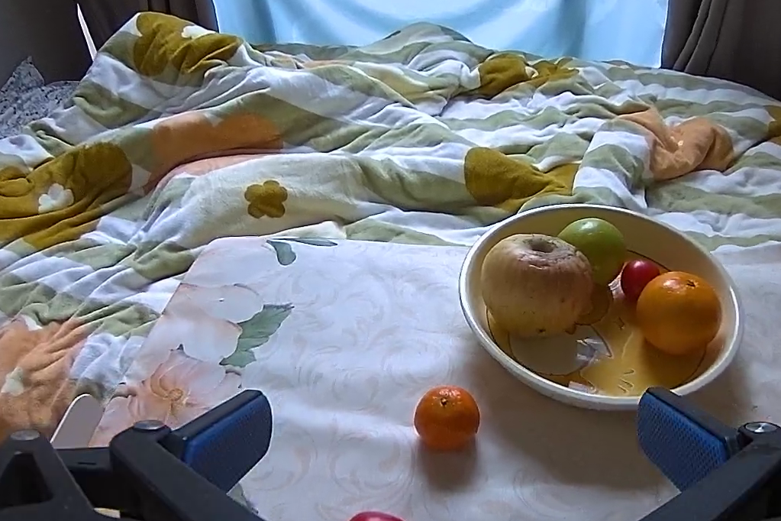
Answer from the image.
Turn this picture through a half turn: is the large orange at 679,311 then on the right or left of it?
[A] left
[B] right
A
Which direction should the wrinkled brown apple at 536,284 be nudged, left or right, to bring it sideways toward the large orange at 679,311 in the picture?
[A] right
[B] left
A
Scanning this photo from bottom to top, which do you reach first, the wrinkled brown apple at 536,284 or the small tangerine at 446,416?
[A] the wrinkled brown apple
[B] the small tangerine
B
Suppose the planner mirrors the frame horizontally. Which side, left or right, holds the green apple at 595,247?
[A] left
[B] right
A
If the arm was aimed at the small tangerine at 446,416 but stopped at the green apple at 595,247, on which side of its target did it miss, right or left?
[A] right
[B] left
A
